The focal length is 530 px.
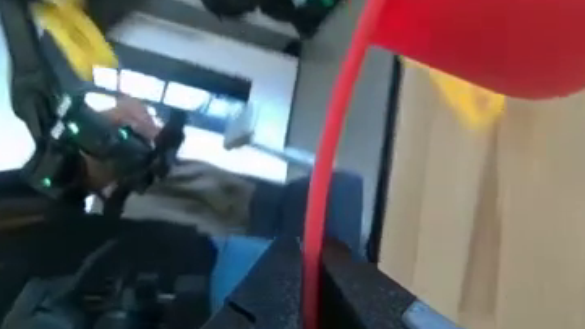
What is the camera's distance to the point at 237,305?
0.073m

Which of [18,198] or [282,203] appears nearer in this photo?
[18,198]

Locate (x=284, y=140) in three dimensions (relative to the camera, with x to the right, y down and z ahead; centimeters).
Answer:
(-6.5, -17.0, 369.7)

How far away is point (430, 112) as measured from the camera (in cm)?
39.4

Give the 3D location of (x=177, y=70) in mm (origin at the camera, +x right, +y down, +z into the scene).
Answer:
(-809, -656, 3635)

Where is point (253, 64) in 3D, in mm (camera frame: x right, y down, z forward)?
(-284, -715, 3745)

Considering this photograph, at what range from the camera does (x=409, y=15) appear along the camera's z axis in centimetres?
9.4

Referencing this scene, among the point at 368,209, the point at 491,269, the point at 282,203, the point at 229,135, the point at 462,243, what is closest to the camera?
the point at 491,269

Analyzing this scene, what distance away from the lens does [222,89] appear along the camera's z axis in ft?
12.052

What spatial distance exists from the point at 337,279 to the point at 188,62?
371.4cm

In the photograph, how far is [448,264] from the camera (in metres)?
0.330

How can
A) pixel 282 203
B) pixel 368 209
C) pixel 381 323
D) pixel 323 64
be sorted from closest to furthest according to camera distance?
pixel 381 323
pixel 368 209
pixel 282 203
pixel 323 64

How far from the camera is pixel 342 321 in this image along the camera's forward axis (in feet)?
0.254

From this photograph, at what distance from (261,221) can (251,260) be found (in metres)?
0.739

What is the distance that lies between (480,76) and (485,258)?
21.9 cm

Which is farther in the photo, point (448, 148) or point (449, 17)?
point (448, 148)

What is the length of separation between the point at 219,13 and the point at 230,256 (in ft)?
1.203

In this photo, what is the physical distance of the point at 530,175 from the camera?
0.283m

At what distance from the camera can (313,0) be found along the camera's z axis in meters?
0.699

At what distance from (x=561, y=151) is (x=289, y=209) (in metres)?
1.281

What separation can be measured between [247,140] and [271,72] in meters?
2.476

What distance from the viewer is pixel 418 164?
39.1cm

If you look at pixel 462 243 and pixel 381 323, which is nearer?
pixel 381 323
